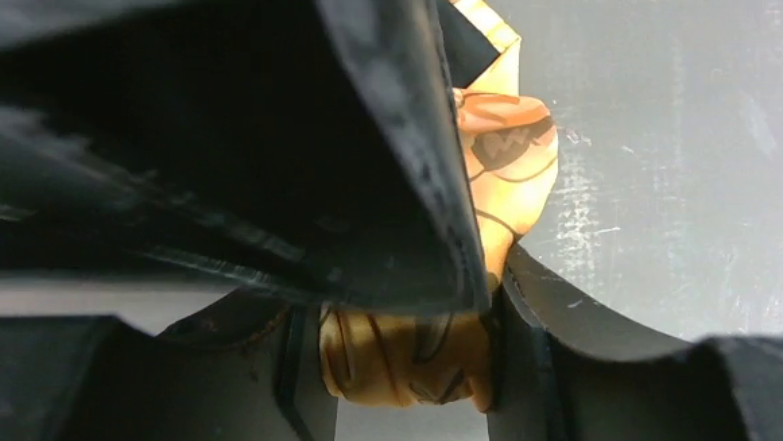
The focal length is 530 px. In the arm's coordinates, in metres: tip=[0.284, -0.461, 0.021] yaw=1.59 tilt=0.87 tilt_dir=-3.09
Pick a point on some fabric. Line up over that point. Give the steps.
Fabric: pixel (382, 360)
Spot straight below the gripper: (411, 227)
Offset right in the image ≈ -0.003 m
Offset up in the image ≈ -0.018 m
Image right, in the arm's axes = (cos(yaw), sin(yaw)) = (cos(1.59), sin(1.59)) = (-0.019, 1.000)
Image up, in the arm's axes = (-sin(yaw), cos(yaw)) = (-1.000, -0.019)
Move = offset right × image right + offset up × image up = -0.003 × (-0.019, 1.000) + (-0.018) × (-1.000, -0.019) = (0.018, -0.003) m
Target = tip + move = (0.284, -0.461) + (0.018, -0.003) = (0.302, -0.464) m
Length of the move = √(0.018² + (-0.003)²) = 0.018 m
Lined up before moving (within 0.02 m)? 0.018 < 0.02, so yes
